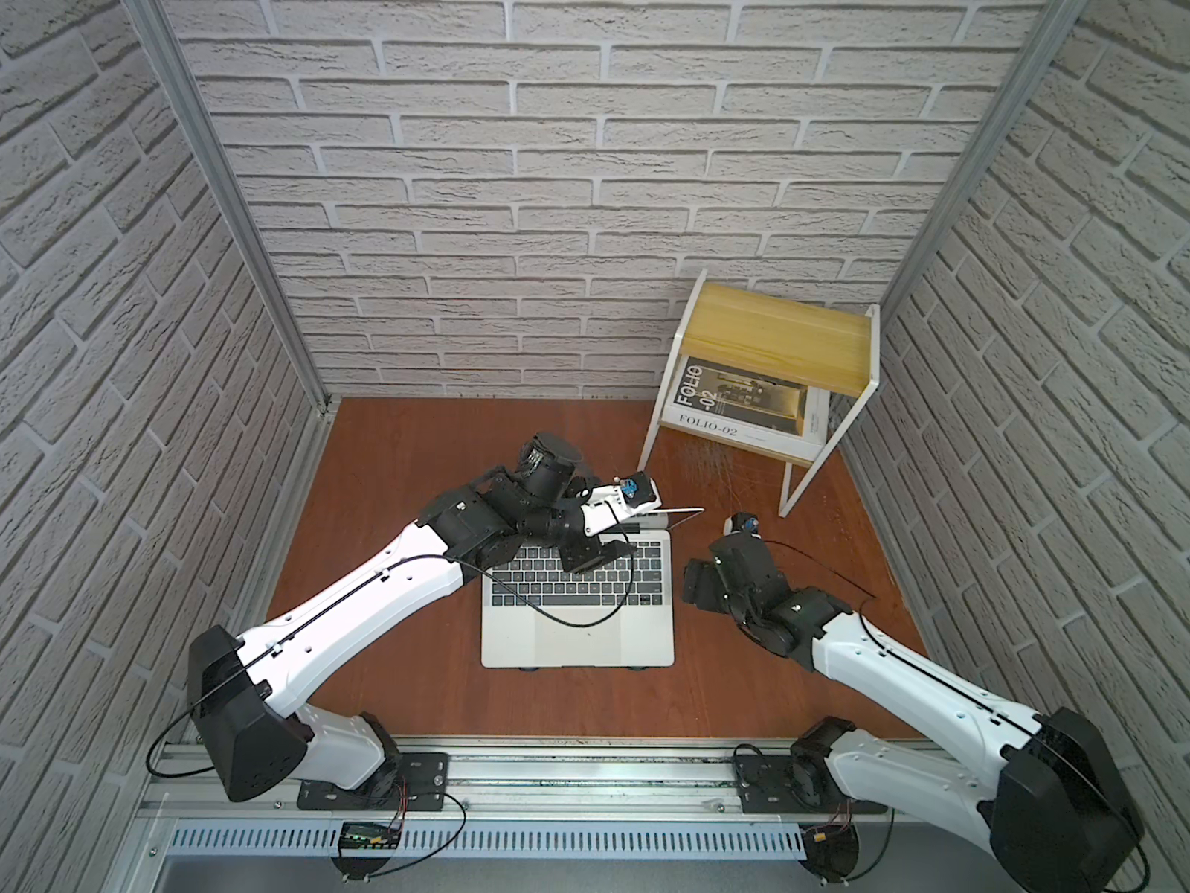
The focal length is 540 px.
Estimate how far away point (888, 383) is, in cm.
107.7
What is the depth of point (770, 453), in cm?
93.2
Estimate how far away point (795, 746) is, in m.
0.69
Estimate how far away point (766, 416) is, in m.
0.93
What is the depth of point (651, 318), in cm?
109.9
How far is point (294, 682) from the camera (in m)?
0.41
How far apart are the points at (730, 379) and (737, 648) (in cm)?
46.8
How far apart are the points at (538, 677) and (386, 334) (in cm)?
74.1
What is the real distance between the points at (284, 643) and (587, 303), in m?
0.84
